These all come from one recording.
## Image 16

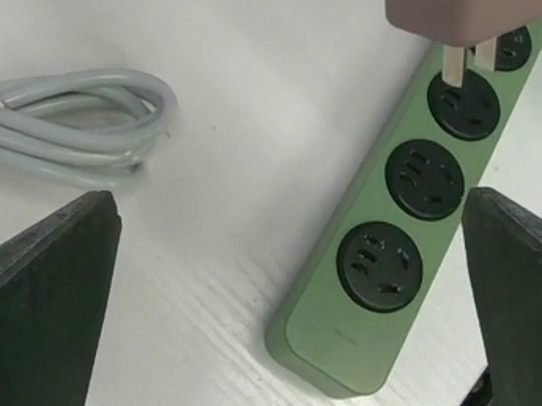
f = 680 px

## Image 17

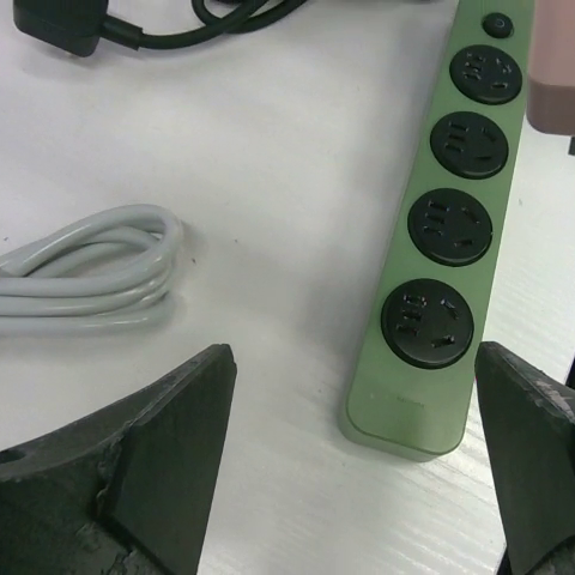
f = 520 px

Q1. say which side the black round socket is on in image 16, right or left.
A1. right

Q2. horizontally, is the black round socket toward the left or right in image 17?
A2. right

